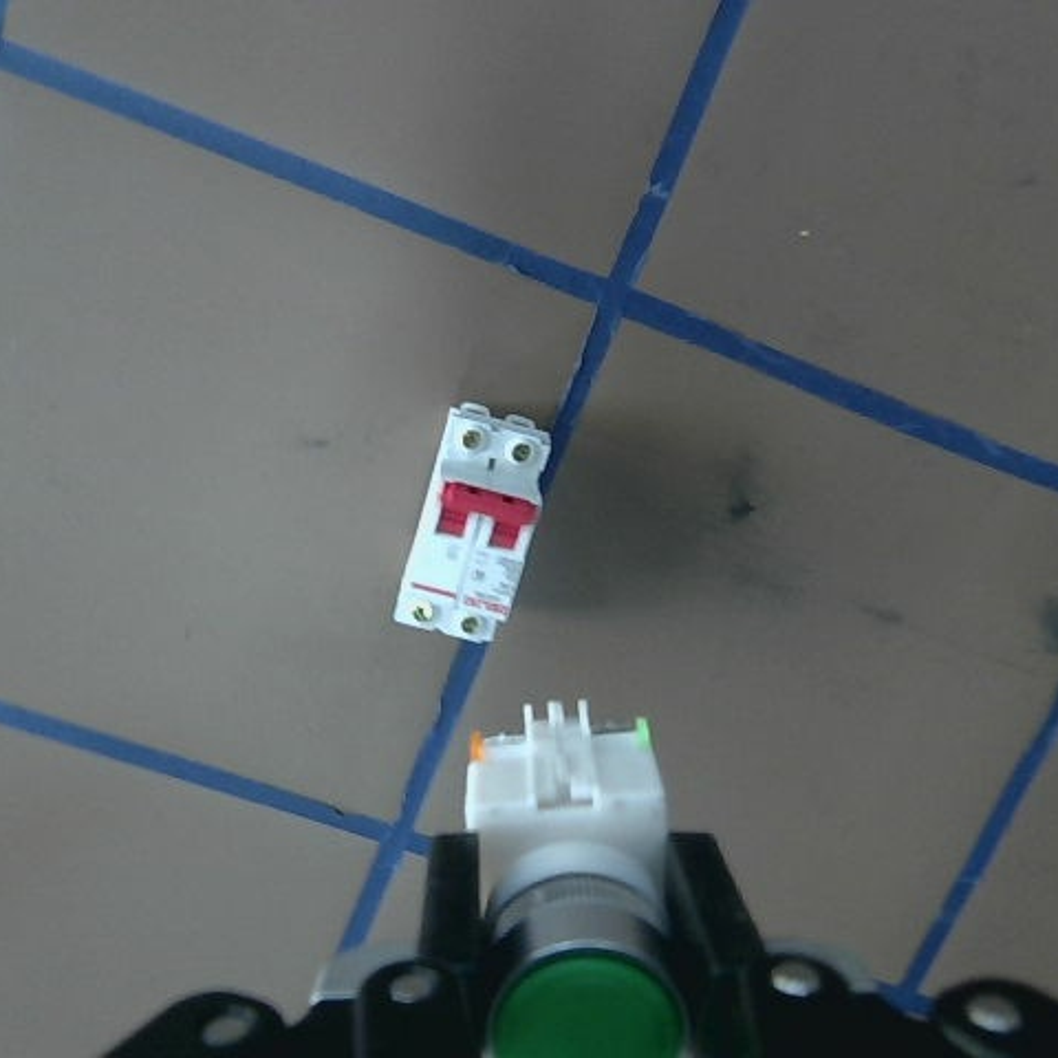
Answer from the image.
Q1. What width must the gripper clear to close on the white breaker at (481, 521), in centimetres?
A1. 3.9 centimetres.

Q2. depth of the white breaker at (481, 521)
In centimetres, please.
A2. 35.5 centimetres.

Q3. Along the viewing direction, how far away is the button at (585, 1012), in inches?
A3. 5.1 inches.

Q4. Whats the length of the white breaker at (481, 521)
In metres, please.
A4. 0.080 metres.

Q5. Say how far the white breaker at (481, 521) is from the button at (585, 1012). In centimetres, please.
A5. 23.5 centimetres.

